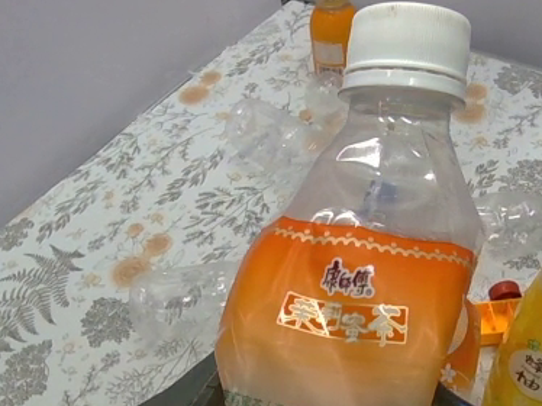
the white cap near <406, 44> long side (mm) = 28
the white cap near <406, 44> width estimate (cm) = 2
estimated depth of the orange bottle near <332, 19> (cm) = 67
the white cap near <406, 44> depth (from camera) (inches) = 5
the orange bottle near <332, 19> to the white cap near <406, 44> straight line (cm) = 60
